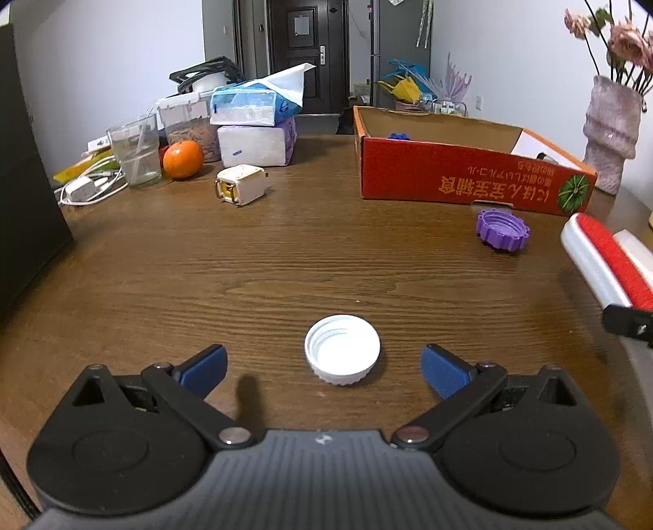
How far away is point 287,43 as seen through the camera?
3.56 meters

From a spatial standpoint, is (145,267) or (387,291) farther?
(145,267)

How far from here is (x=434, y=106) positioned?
1.67m

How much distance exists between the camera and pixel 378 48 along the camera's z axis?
225.8 cm

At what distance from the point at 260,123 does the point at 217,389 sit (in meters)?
0.35

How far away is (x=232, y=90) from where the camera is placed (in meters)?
0.35

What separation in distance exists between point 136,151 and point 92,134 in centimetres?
316.2

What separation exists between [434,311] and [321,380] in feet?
0.30

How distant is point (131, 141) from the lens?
14.34 inches

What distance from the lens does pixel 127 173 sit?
389 mm

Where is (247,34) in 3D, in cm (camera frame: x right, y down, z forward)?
(-98.0, -300.8, 290.8)

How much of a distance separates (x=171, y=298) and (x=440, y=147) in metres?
0.29

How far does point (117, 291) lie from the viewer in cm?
22.5

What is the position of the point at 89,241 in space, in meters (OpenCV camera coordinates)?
(-0.290, -0.037, 0.294)

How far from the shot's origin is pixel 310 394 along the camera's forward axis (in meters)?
0.16

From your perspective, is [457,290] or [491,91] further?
[491,91]

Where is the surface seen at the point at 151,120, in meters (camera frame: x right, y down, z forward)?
(-0.276, -0.240, 0.384)

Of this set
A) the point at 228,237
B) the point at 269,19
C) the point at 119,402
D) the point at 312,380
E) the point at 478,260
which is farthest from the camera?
the point at 269,19

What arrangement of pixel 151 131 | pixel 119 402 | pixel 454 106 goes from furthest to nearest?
1. pixel 454 106
2. pixel 151 131
3. pixel 119 402

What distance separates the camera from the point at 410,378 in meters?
0.16

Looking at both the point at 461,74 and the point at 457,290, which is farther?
the point at 461,74

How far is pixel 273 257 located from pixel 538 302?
0.23 m

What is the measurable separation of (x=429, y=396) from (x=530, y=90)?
1471 mm
